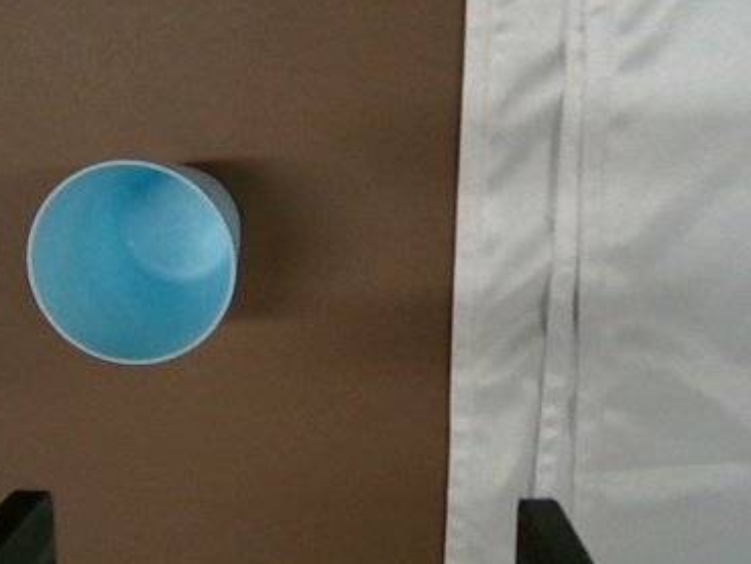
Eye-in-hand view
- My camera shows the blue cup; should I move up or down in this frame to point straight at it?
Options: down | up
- up
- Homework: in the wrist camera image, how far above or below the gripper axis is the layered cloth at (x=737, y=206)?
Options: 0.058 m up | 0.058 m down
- 0.058 m up
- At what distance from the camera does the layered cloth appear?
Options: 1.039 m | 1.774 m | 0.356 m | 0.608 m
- 0.356 m
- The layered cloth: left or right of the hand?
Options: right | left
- right
